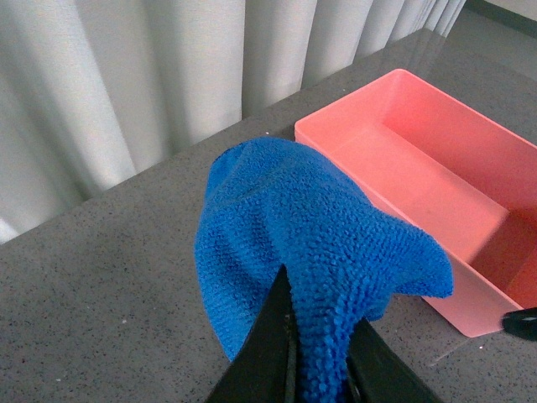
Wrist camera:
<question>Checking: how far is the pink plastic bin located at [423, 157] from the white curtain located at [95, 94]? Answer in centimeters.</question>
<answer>48.3cm</answer>
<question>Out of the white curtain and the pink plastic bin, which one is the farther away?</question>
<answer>the pink plastic bin</answer>
